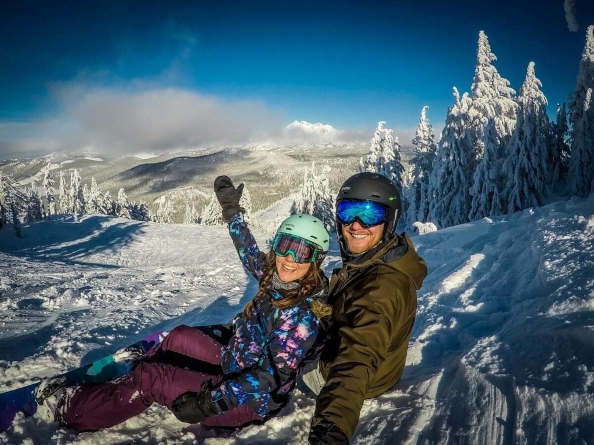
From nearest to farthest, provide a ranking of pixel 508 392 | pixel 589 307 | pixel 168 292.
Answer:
pixel 508 392 < pixel 589 307 < pixel 168 292

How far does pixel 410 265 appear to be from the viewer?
2701 mm

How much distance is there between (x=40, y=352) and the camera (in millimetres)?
5949

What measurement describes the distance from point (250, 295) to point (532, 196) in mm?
20680

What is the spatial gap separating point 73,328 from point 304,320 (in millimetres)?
7570

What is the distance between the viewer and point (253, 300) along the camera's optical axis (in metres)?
3.63

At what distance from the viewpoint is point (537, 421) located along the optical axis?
2238mm

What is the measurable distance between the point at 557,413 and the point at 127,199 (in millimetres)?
69009

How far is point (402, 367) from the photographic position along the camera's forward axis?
3.40 m

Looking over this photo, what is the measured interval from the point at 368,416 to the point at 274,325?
1290mm

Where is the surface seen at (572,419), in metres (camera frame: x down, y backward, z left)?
(1.35, -2.11, -1.89)

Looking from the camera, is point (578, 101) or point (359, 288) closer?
point (359, 288)

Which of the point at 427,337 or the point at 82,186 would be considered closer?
the point at 427,337

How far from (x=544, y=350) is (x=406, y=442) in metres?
1.54

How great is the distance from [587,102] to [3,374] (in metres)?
31.1

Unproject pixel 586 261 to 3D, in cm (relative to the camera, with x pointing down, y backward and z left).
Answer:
(55, -440, -415)

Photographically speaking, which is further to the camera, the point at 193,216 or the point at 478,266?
the point at 193,216

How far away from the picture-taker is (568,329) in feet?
9.20

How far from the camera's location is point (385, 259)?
2.71 m

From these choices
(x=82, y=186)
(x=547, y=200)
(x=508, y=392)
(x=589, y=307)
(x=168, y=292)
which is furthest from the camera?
(x=82, y=186)

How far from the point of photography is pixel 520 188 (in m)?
21.0

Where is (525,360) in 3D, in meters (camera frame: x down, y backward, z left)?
(1.28, -2.85, -2.12)

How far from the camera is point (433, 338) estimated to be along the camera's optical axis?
4684 millimetres
